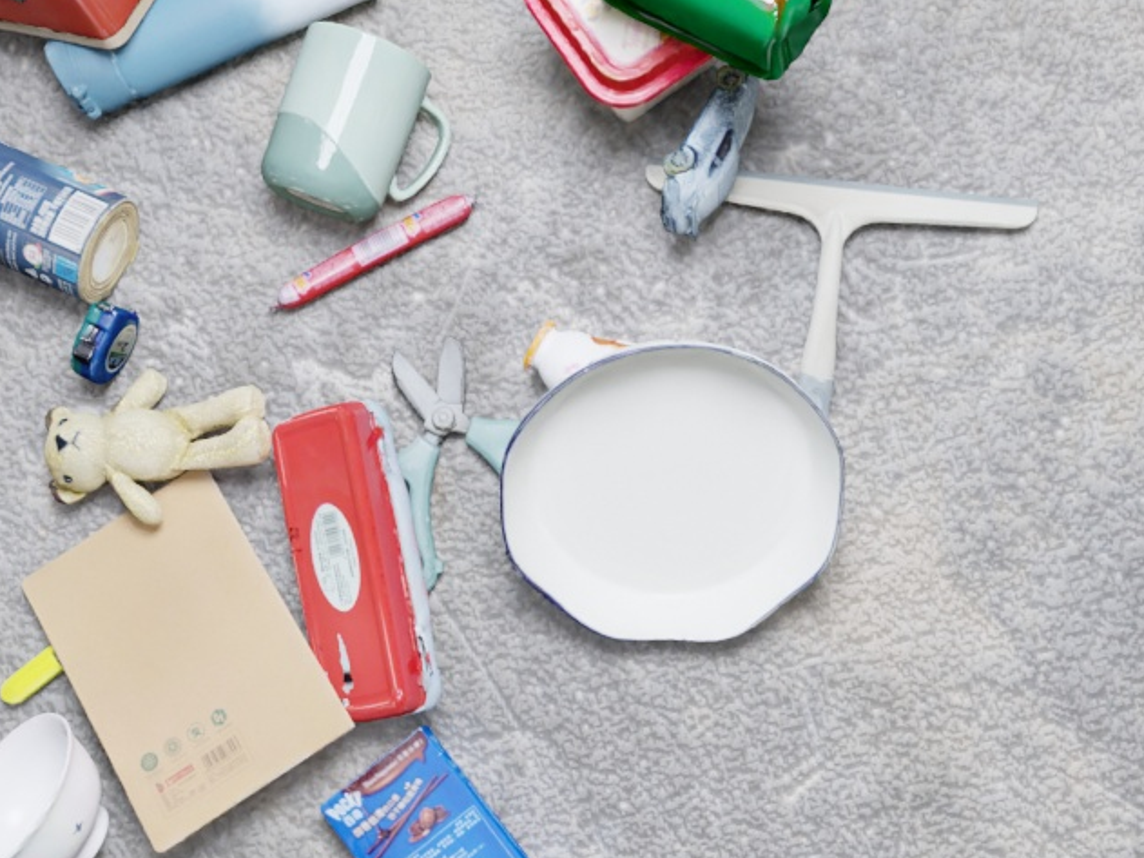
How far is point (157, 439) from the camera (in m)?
1.035
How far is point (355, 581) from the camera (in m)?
1.025
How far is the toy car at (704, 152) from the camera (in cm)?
103.3
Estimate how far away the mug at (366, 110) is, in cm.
106.6
